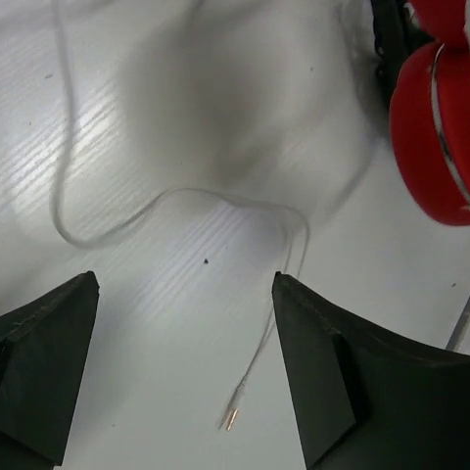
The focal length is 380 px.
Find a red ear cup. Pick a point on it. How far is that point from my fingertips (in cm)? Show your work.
Where the fingertips would meet: at (184, 283), depth: about 14.9 cm
Red ear cup: at (450, 139), depth: about 14.7 cm
Ahead = object depth - fingertip depth = 14.7 - 14.9 = -0.2 cm
Right of the fingertips: about 10.3 cm
Down from the fingertips: about -5.6 cm
Distance = sqrt(ahead^2 + right^2 + down^2) = sqrt((-0.2)^2 + 10.3^2 + (-5.6)^2) = 11.7 cm
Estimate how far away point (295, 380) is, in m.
0.119
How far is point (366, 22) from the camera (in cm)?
33.4
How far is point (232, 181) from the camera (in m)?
0.259
